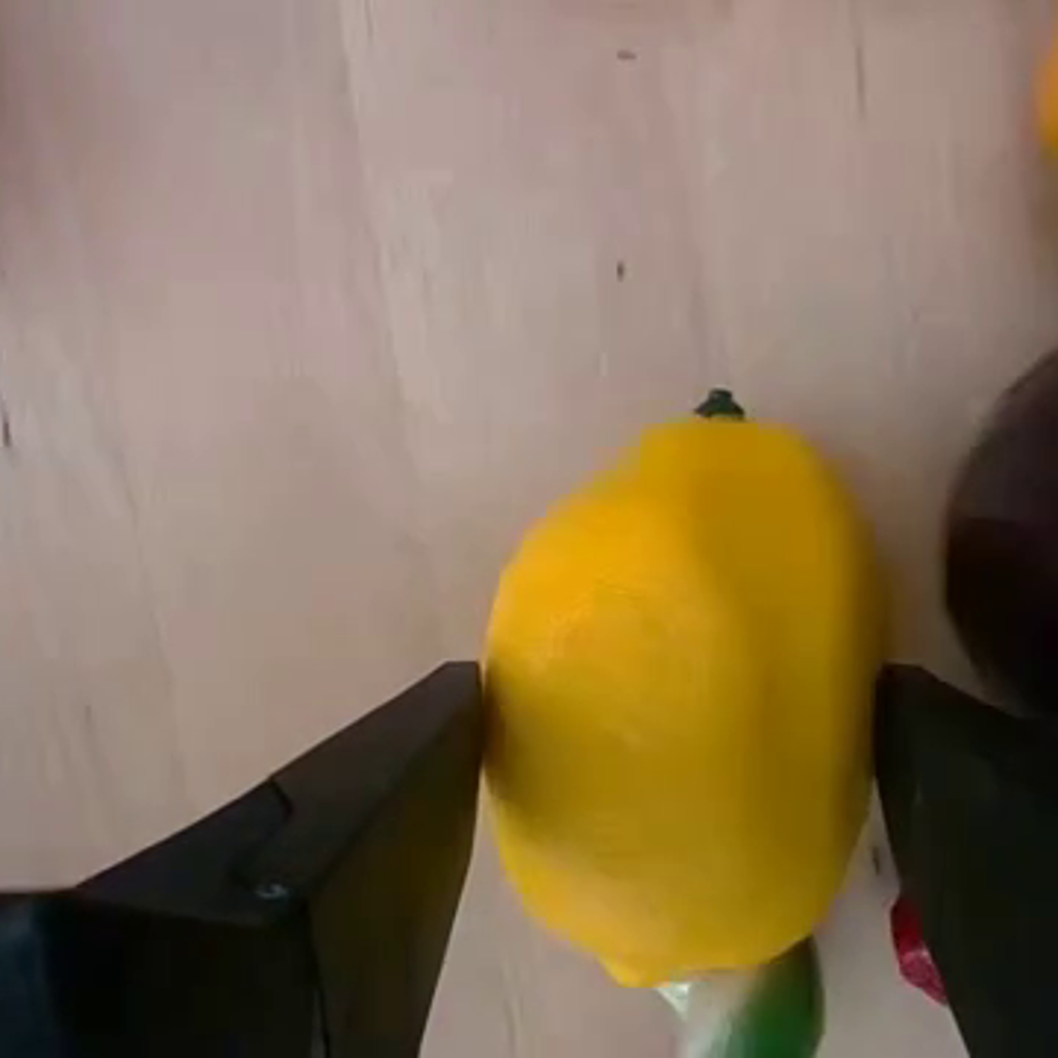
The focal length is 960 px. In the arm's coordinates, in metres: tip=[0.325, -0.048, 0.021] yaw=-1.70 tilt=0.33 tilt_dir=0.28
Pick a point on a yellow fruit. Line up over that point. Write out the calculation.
Yellow fruit: at (680, 706)
Where the gripper would land: (690, 704)
Error right in the picture: about 0.000 m
Error up in the picture: about 0.002 m
Picture right, in the arm's axes = (cos(yaw), sin(yaw)) = (cos(-1.70), sin(-1.70)) = (-0.129, -0.992)
Picture up, in the arm's axes = (-sin(yaw), cos(yaw)) = (0.992, -0.129)
Move = error right * picture right + error up * picture up = 0.000 * (-0.129, -0.992) + 0.002 * (0.992, -0.129) = (0.002, 0.000) m
Goal = tip + move = (0.325, -0.048) + (0.002, 0.000) = (0.327, -0.048) m
Distance to move = sqrt(0.002^2 + 0.000^2) = 0.002 m
Lined up before the move (within 0.02 m)? 0.002 < 0.02, so yes
